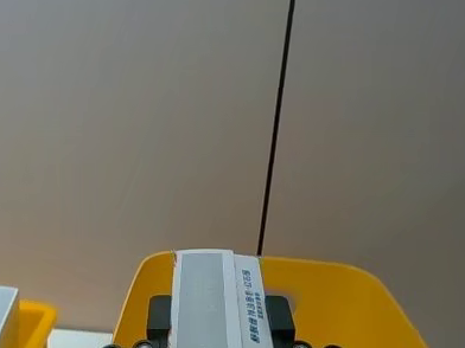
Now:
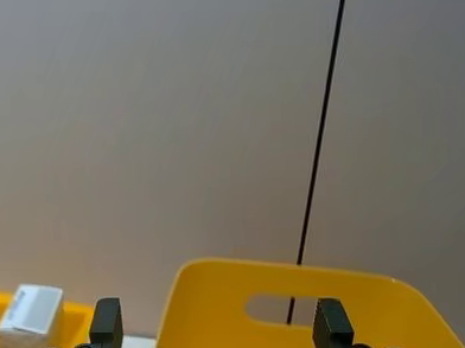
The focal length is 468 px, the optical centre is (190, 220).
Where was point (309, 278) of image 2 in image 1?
[270, 268]
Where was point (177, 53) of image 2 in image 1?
[129, 43]
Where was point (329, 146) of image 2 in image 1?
[285, 135]
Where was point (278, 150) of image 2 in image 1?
[235, 141]
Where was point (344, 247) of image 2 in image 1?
[303, 236]
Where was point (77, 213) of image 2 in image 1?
[33, 209]
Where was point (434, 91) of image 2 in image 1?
[387, 80]
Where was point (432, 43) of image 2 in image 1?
[383, 31]
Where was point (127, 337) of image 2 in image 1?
[90, 333]
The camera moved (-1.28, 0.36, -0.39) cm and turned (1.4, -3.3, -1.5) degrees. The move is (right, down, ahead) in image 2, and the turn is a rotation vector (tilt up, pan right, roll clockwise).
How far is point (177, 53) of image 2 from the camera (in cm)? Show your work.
Same point in image 1: (129, 43)
Lens distortion: small
Without the rotation = (129, 43) rotated by (-1.4, 3.3, 1.5) degrees = (161, 56)
Disparity in x = 161 - 177 = -16 px
Pixels from centre = 161 - 190 = -29 px
Depth = (focal length × move right - pixels from centre × move ahead) / disparity = (468 × (-1.28) - (-29) × (-0.39)) / (-16) = (-599.04 - 11.31) / (-16) = -610.35 / (-16) = 38.1 cm
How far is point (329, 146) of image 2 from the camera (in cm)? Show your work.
Same point in image 1: (285, 135)
Lens distortion: small
Without the rotation = (285, 135) rotated by (-1.4, 3.3, 1.5) degrees = (315, 149)
Disparity in x = 315 - 329 = -14 px
Pixels from centre = 315 - 190 = 125 px
Depth = (focal length × move right - pixels from centre × move ahead) / disparity = (468 × (-1.28) - 125 × (-0.39)) / (-14) = (-599.04 - (-48.75)) / (-14) = -550.29 / (-14) = 39.3 cm
